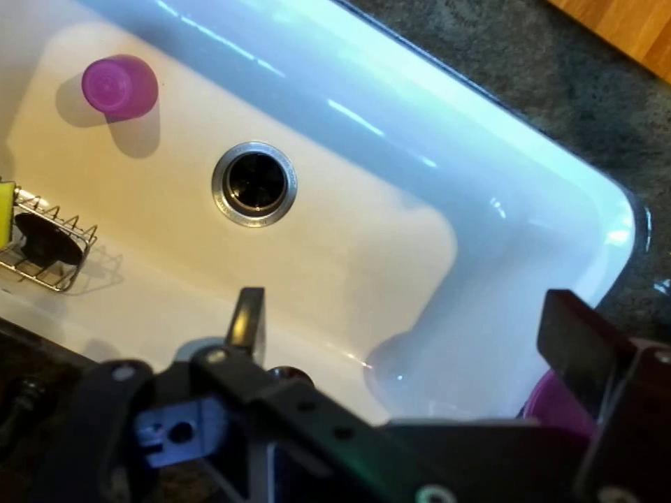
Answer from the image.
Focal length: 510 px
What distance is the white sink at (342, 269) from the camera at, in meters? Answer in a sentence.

The camera sees the white sink at (342, 269) at a depth of 0.721 m.

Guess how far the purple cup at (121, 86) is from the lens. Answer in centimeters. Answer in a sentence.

The purple cup at (121, 86) is at a depth of 54.5 cm.

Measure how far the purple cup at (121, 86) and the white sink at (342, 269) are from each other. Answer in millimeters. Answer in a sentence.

A straight line from the purple cup at (121, 86) to the white sink at (342, 269) would be 362 mm long.

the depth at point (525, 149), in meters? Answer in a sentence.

Point (525, 149) is at a depth of 0.508 m.

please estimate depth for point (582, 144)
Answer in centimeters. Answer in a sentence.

Point (582, 144) appears at a camera distance of 49.3 cm.

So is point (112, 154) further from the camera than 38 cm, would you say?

yes

